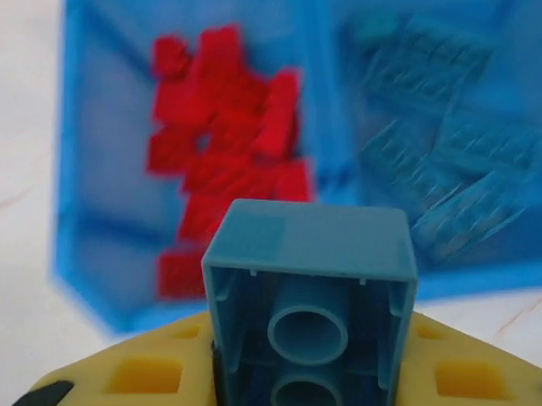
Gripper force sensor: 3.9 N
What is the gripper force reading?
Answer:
3.9 N
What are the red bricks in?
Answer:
The red bricks are in a compartment of the blue bin.
camera to the light-blue lego near x=308, y=257 distance pls
I need it in cm.
Answer:
6.6
Distance from the light-blue lego near x=308, y=257 to the spot at x=293, y=138? I need it in cm.
Answer:
25.8
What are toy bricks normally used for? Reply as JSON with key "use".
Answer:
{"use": "building models and structures"}
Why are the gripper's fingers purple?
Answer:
They're yellow, not purple.
